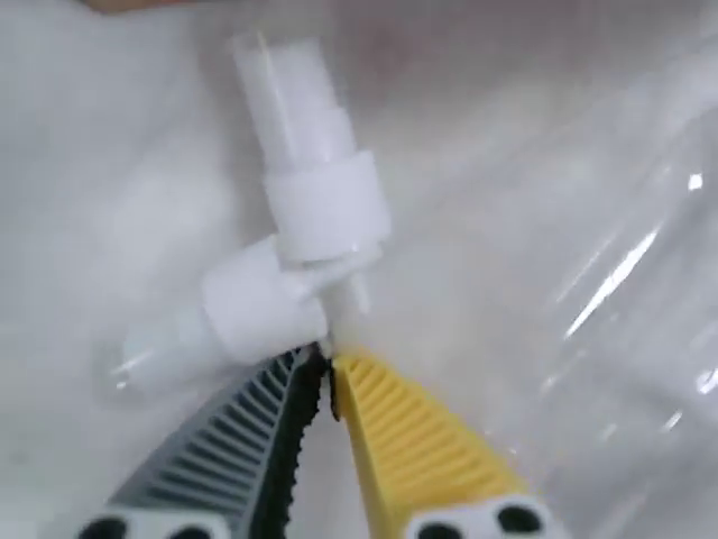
[request] Compare the depth of the spot at 281,381 and the spot at 419,341; which is closer to the camera?
[reply] the spot at 281,381
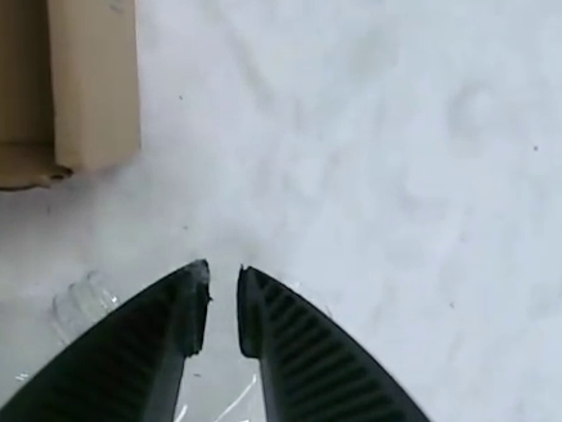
[request] Compare the depth of the spot at 351,408 and the spot at 551,302; which is closer to the camera?
[reply] the spot at 351,408
